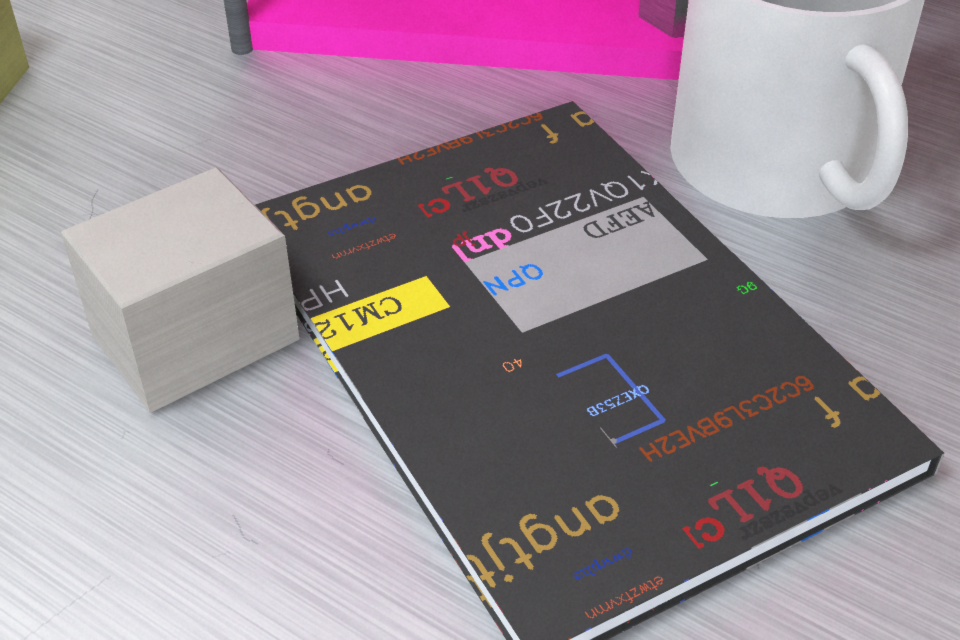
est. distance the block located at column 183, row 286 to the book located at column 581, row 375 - 5 in
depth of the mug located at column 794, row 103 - 18 in
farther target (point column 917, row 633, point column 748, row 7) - Point column 748, row 7
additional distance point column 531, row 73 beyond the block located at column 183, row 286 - 7 in
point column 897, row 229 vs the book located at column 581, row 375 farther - Point column 897, row 229
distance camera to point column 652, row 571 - 14 in
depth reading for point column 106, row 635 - 14 in
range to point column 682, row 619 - 15 in
